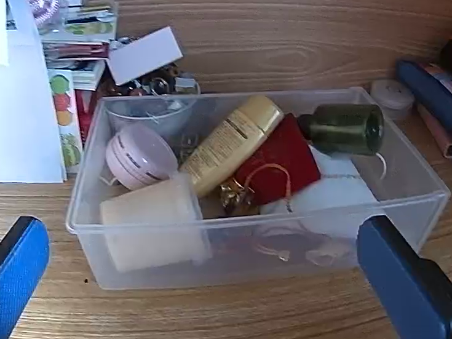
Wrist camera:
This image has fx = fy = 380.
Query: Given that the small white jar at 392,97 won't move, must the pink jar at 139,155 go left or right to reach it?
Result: right
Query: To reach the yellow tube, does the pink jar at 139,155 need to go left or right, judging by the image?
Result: right
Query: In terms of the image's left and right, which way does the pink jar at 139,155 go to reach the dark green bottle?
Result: right
